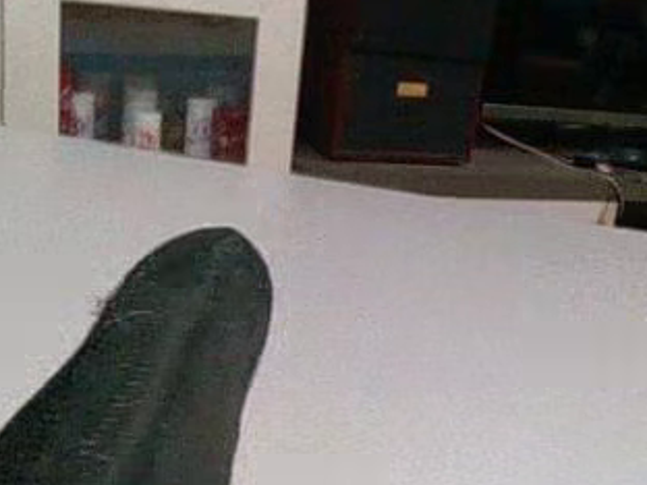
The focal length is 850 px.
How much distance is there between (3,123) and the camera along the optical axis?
1.051 m

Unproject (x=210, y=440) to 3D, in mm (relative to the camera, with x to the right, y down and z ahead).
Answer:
(-10, 18, 80)

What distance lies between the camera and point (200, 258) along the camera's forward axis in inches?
3.68

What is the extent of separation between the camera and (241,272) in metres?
0.097

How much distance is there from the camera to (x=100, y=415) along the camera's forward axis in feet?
0.222

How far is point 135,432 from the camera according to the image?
67 millimetres

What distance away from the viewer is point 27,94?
1.045 m

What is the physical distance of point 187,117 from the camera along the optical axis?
1153mm

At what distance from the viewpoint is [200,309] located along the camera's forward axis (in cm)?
8.3

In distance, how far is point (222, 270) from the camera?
93 mm
